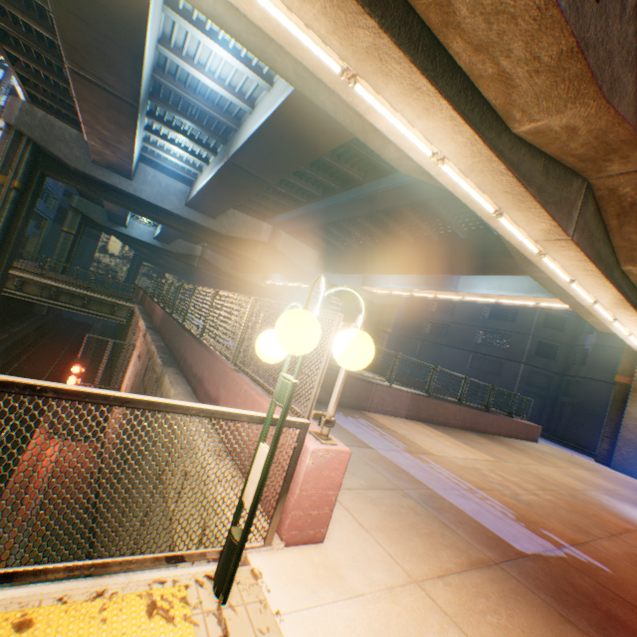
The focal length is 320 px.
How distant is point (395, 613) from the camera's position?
2521mm

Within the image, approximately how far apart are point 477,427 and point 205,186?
710 inches

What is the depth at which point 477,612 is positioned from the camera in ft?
9.28

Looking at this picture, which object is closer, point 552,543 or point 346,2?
point 346,2

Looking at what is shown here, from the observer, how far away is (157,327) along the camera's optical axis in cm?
1313

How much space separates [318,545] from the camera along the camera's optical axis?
3.03 metres

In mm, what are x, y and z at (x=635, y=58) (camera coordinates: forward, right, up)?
(5410, 5385, 4421)

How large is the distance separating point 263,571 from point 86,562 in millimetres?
1231

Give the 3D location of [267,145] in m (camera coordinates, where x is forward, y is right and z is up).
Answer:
(11.14, -1.79, 6.04)

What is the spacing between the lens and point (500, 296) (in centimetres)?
1962

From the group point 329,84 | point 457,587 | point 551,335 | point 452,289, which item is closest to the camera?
point 457,587

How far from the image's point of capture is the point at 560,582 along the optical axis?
12.4 ft

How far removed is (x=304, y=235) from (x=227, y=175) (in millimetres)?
12002

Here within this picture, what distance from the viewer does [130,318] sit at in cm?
2612

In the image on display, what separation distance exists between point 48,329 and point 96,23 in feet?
136

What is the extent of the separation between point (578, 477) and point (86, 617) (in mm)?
14492

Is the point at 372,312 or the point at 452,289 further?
the point at 372,312

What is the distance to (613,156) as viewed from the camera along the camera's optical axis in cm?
677

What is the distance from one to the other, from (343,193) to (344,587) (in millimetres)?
20511

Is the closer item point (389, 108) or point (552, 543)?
point (552, 543)

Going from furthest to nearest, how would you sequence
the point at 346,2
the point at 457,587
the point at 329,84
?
the point at 329,84
the point at 346,2
the point at 457,587

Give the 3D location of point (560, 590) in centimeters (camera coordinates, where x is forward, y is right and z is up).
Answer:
(361, 275, -309)

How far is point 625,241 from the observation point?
29.7 ft
